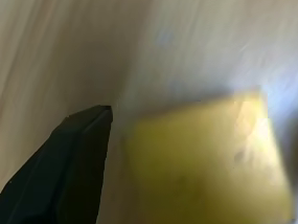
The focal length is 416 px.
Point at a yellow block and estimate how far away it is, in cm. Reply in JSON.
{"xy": [209, 182], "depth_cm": 11.1}
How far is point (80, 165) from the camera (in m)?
0.094
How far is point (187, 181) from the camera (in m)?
0.111
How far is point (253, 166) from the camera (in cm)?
11.1
